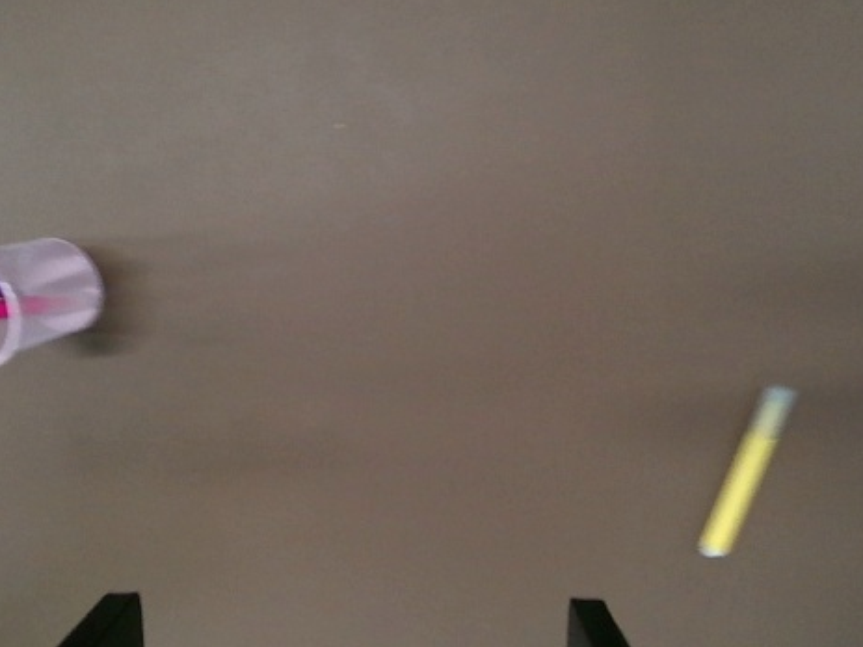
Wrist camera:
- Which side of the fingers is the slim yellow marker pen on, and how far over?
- Right by 25.6cm.
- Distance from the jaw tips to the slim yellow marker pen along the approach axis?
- Around 32.8cm.
